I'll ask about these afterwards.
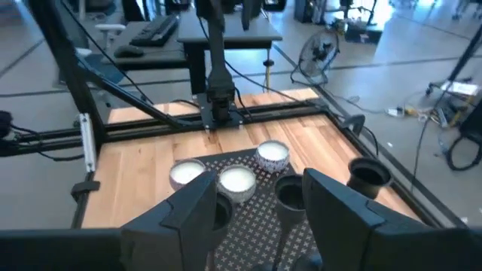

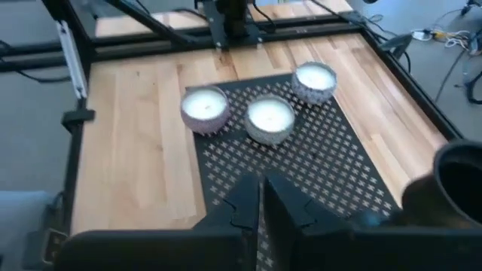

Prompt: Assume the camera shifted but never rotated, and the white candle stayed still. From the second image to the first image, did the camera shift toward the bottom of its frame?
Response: no

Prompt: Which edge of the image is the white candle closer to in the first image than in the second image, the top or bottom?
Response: bottom

